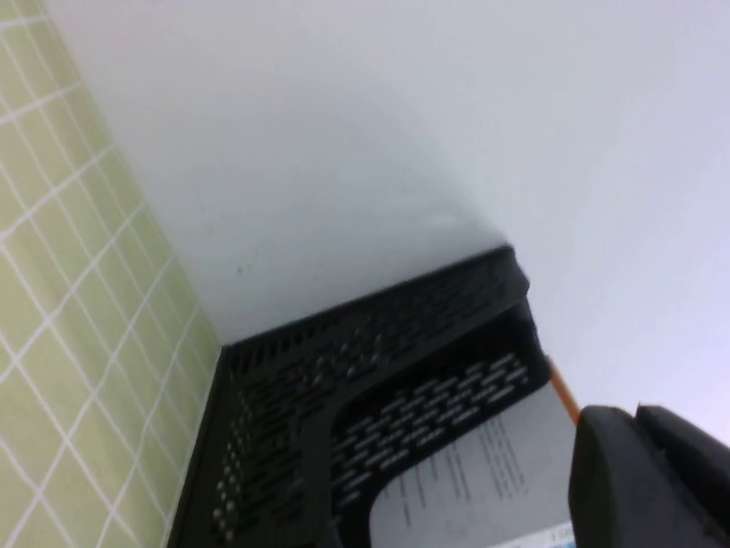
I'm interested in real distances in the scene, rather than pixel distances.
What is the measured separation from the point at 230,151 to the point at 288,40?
0.097 meters

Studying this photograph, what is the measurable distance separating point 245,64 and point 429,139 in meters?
0.154

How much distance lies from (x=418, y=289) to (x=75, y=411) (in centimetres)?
30.6

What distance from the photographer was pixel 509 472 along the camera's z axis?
0.489m

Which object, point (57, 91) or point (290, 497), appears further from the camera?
point (57, 91)

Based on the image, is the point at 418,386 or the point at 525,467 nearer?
the point at 525,467

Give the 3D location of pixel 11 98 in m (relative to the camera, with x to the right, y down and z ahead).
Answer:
(-0.208, -0.106, 0.409)

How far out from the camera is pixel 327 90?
540mm

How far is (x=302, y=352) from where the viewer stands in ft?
1.861

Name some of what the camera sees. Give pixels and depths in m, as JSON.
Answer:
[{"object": "holder", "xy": [342, 377], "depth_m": 0.511}]

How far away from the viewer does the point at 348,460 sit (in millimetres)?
557

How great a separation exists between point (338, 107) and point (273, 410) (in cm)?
23.8

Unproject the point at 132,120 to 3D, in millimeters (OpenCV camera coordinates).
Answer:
(-180, -123, 538)

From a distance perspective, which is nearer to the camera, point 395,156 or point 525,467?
point 525,467

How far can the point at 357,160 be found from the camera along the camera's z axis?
0.564m

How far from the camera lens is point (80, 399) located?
0.372 meters

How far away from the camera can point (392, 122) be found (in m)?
0.553

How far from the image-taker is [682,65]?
1.804 ft
